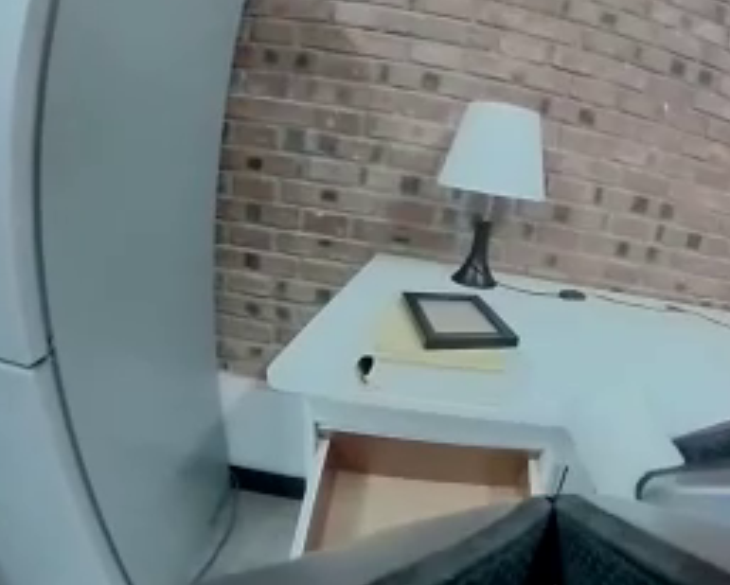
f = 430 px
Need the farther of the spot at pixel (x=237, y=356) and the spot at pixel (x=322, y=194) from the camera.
the spot at pixel (x=237, y=356)
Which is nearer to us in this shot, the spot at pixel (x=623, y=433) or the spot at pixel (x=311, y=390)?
the spot at pixel (x=623, y=433)
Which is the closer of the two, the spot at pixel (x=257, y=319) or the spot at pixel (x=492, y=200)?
the spot at pixel (x=492, y=200)
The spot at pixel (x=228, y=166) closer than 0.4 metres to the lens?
no
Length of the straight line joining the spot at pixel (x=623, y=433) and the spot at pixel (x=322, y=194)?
0.962 metres
